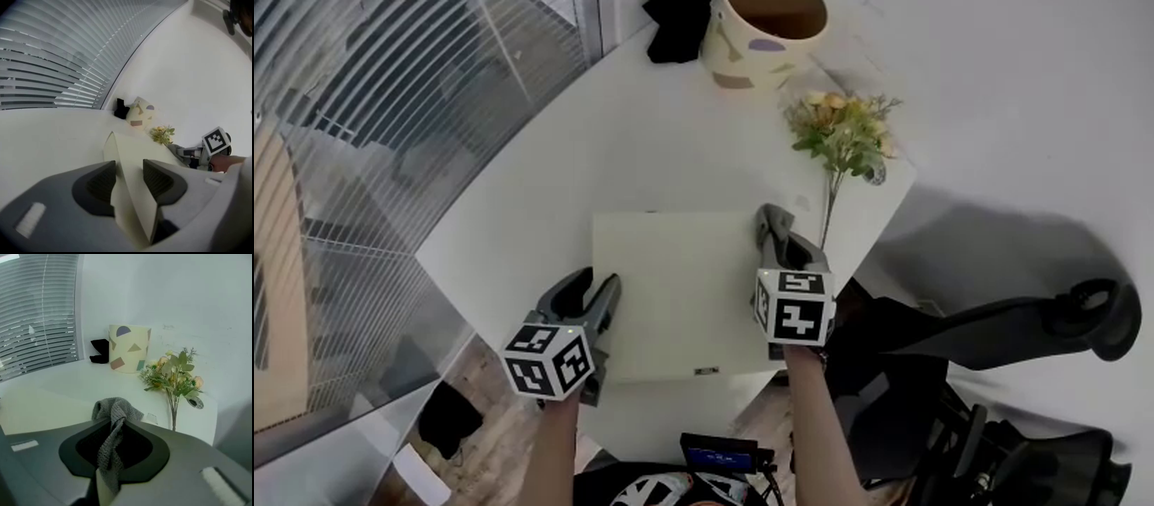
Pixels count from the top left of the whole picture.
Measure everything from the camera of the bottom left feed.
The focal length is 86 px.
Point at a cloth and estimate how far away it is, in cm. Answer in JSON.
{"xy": [117, 407], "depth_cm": 10.9}
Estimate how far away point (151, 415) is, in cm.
18.8
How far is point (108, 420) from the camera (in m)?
0.096
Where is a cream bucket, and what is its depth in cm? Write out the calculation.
Pixel: (129, 347)
Edges: (128, 373), (130, 325)
Apparent span = sqrt((130 - 128)^2 + (373 - 325)^2) = 48 px
Real span: about 17.8 cm
Distance from the camera = focal length * real span / apparent span = 86 * 17.8 / 48 = 31.9 cm
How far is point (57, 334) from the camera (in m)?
0.359
